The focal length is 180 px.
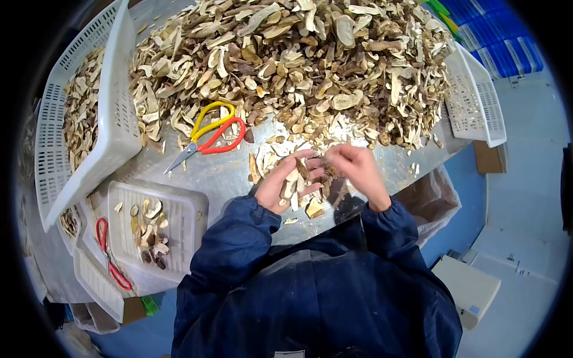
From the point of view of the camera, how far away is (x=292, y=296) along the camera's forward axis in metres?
0.210

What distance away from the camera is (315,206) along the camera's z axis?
39.5 cm

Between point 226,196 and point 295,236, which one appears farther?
point 295,236

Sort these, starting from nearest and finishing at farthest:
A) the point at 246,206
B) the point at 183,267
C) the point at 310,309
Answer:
the point at 310,309
the point at 246,206
the point at 183,267

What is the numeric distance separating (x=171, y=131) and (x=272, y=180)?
25.8 centimetres

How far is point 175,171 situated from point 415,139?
24.24 inches

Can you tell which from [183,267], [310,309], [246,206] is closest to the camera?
[310,309]

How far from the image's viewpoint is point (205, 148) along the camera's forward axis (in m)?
0.336

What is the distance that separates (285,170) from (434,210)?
0.828m

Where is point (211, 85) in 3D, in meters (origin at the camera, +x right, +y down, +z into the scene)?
(-0.154, -0.188, 0.268)

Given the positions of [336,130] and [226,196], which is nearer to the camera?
[226,196]

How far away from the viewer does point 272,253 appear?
0.396 m

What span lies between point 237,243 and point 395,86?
43.9cm

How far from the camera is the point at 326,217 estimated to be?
41.1cm

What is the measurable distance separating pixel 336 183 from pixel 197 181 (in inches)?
11.82

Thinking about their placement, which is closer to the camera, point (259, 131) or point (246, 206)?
point (246, 206)

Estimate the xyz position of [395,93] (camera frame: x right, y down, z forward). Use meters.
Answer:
(0.206, -0.201, 0.303)

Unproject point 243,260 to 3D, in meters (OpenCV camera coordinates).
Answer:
(-0.098, 0.133, 0.318)

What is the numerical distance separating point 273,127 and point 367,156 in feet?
0.651

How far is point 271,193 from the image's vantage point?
31.5 centimetres

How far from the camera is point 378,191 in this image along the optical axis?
0.956 feet

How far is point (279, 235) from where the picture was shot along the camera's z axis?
0.396 metres

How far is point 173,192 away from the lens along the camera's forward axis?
333 millimetres
